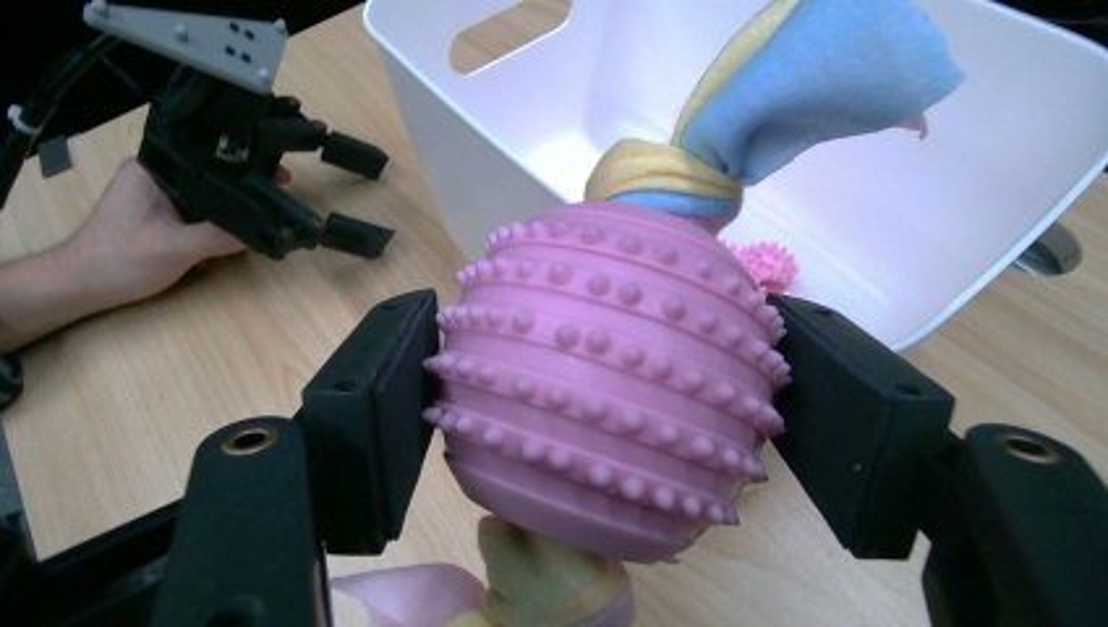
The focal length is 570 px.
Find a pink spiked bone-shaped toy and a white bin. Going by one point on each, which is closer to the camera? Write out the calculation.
Pink spiked bone-shaped toy: at (610, 367), depth ~ 7.1 cm
White bin: at (902, 215), depth ~ 28.0 cm
Compare the depths: 7.1 < 28.0
Closer: pink spiked bone-shaped toy
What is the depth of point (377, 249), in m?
0.346
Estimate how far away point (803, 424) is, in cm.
8.6
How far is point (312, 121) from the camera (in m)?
0.360
